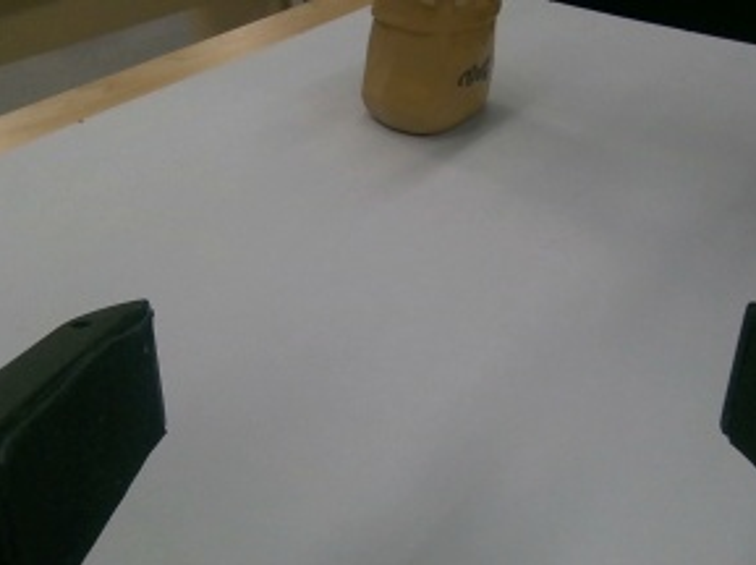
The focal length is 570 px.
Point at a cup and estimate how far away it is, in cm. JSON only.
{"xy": [425, 69], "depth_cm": 31.9}
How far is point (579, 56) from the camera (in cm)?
42.3
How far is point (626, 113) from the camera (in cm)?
36.2
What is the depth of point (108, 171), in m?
0.323
